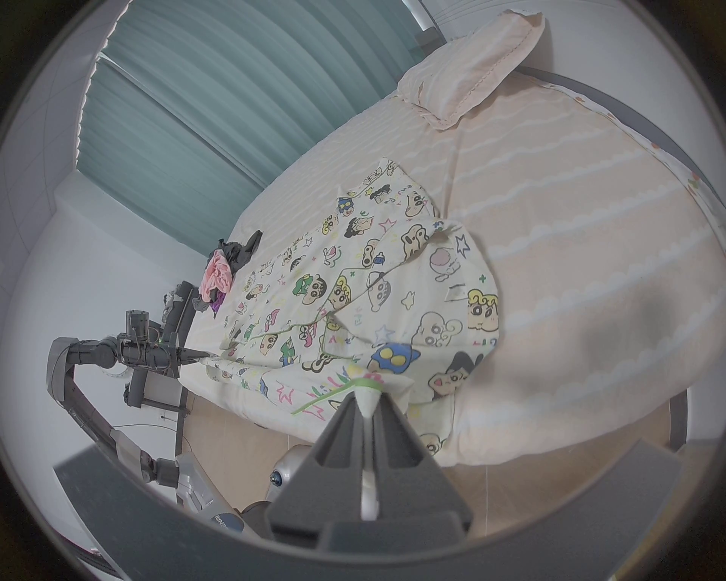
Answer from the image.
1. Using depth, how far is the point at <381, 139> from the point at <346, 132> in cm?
45.9
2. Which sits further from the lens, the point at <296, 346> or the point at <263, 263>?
point at <263, 263>
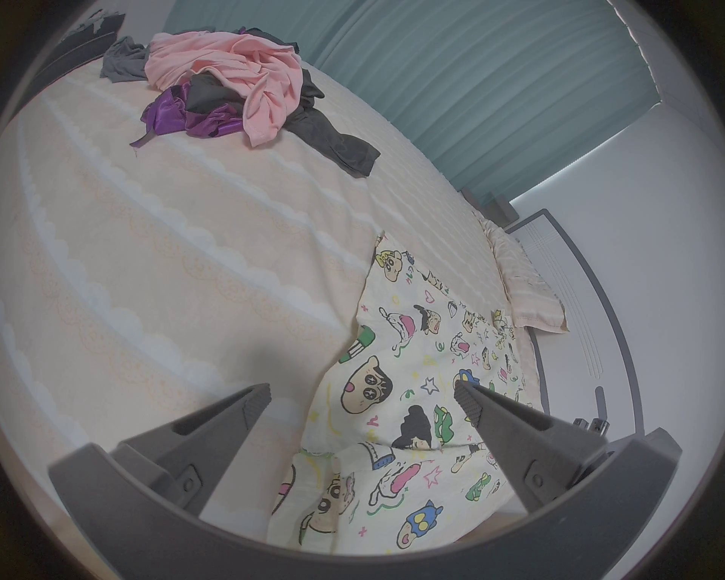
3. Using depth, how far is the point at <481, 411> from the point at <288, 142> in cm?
34.2
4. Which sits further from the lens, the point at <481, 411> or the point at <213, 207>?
point at <213, 207>
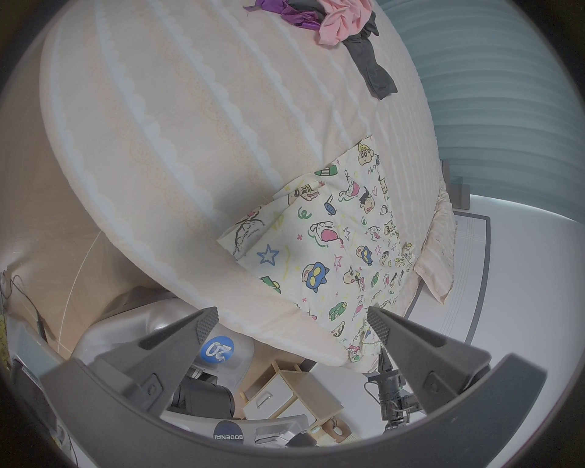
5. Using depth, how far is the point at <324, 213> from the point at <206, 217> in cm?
14.4
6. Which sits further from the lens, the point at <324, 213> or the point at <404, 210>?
point at <404, 210>
